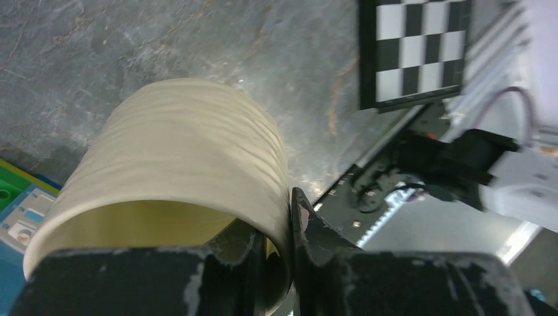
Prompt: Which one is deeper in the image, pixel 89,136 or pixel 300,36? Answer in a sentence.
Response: I think pixel 300,36.

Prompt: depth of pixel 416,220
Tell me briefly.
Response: Approximately 20.1 in.

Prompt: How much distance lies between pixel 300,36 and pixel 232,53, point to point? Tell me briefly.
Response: roughly 3.2 in

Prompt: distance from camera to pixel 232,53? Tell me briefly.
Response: Looks like 11.8 in.

